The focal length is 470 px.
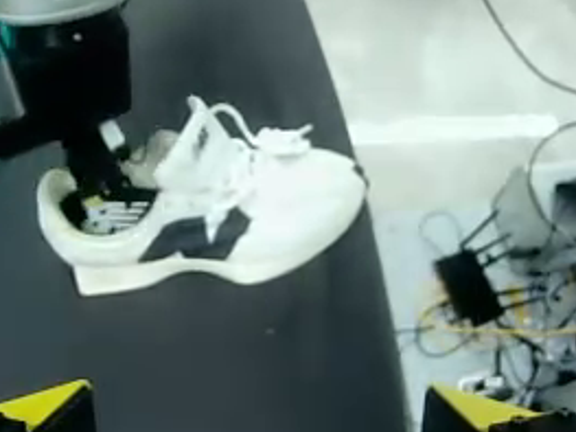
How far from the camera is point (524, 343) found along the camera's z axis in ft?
3.243

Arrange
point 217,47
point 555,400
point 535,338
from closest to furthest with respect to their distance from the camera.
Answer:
point 217,47
point 555,400
point 535,338

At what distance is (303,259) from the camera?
421 millimetres

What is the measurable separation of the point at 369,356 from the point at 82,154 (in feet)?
0.933

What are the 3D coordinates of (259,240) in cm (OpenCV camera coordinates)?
(-2.4, 2.1, 39.3)

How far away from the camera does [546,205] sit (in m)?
0.974

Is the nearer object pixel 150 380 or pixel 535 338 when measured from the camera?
pixel 150 380

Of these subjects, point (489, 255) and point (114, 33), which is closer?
point (114, 33)

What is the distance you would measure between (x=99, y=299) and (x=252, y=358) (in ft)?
0.507

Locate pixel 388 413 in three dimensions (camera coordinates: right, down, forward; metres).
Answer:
(0.087, 0.167, 0.363)

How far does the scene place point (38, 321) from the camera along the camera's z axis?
389 mm

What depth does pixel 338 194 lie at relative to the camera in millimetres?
409

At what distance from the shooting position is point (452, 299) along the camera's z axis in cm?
106.9

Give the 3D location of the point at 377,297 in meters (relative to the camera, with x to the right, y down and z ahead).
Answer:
(0.083, 0.074, 0.417)

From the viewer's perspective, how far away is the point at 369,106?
1.560m

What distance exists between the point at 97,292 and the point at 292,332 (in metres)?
0.186

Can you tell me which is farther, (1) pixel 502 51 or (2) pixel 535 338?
(1) pixel 502 51

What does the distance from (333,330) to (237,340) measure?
8.5cm

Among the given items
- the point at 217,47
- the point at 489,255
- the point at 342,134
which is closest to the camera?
the point at 342,134

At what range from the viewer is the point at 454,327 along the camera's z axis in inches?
41.02

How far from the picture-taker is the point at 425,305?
1076mm

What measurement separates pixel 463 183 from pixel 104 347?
4.184 feet

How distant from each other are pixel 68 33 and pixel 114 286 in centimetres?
26.1
